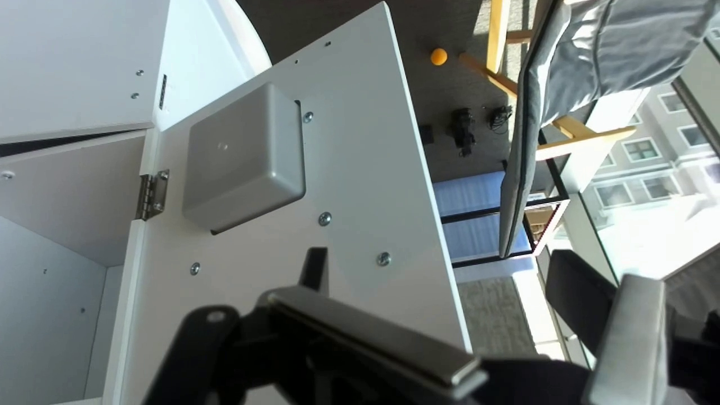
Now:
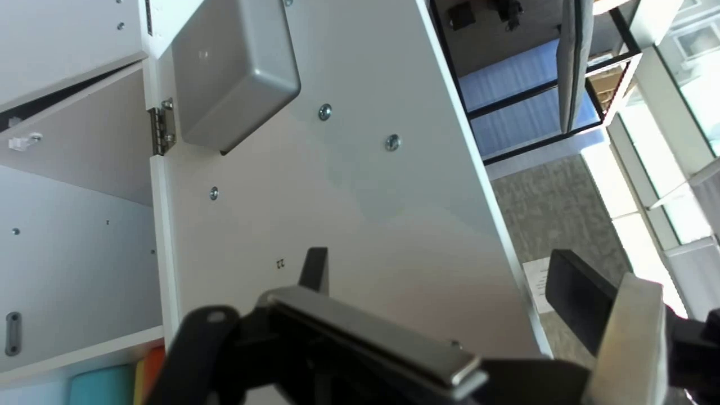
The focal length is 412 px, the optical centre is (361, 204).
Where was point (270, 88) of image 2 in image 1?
[279, 188]
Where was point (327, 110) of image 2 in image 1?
[327, 218]
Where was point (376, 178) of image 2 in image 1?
[363, 285]
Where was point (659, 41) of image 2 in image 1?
[583, 190]
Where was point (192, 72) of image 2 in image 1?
[207, 158]
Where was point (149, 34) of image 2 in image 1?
[160, 107]
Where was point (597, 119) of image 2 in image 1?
[529, 248]
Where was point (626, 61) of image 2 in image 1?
[557, 203]
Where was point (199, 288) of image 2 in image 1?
[156, 361]
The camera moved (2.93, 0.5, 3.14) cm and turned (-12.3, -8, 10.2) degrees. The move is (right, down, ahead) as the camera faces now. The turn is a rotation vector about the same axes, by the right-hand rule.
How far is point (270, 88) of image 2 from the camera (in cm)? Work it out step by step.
Match in image 1: (279, 188)
Lens distortion: small
Corrected for the turn = (279, 188) rotated by (12.3, 8, -10.2) degrees = (327, 109)
Shift in x = 327 - 270 = 57 px
Pixels from centre = 327 - 361 = -34 px
Depth = (focal length * move right - pixels from centre * move ahead) / shift = (412 * 2.93 - (-34) * 3.14) / 57 = (1207.16 - (-106.76)) / 57 = 1313.92 / 57 = 23.1 cm
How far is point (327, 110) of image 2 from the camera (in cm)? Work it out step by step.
Match in image 1: (327, 218)
Lens distortion: small
Corrected for the turn = (327, 218) rotated by (12.3, 8, -10.2) degrees = (380, 130)
Shift in x = 380 - 327 = 53 px
Pixels from centre = 380 - 361 = 19 px
Depth = (focal length * move right - pixels from centre * move ahead) / shift = (412 * 2.93 - 19 * 3.14) / 53 = (1207.16 - 59.66) / 53 = 1147.5 / 53 = 21.7 cm
